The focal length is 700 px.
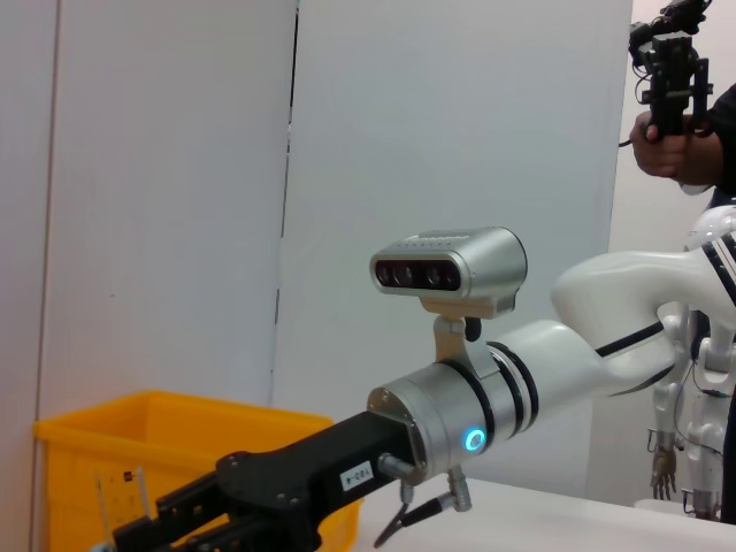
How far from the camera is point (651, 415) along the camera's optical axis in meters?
2.403

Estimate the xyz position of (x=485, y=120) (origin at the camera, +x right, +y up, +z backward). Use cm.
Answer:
(15.3, 19.3, -85.4)

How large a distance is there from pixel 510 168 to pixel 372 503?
423mm

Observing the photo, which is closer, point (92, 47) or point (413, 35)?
point (92, 47)

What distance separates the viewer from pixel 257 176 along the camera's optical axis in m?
0.825

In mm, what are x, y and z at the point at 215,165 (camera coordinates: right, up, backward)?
(-150, 118, -731)

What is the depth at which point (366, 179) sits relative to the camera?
0.894 metres

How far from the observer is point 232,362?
83.2cm

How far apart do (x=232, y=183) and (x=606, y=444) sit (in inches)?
81.38

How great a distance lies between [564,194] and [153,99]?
48.2 centimetres

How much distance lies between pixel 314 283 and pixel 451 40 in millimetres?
349

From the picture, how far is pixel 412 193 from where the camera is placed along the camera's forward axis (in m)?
0.883

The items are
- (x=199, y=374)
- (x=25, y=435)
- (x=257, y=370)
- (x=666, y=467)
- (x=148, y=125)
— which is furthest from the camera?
(x=666, y=467)

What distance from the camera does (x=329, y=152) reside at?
90.1cm

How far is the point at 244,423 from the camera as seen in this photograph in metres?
0.618

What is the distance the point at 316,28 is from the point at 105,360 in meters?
0.513

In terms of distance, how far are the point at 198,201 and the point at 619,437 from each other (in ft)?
6.964

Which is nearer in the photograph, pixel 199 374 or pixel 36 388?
pixel 36 388

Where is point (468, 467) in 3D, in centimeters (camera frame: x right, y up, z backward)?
(13.7, -23.8, -88.6)

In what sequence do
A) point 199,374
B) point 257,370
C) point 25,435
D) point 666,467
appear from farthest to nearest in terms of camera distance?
1. point 666,467
2. point 257,370
3. point 199,374
4. point 25,435

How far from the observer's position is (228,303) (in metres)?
0.800

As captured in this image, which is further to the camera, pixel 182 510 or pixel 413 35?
pixel 413 35

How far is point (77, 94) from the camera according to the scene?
531mm
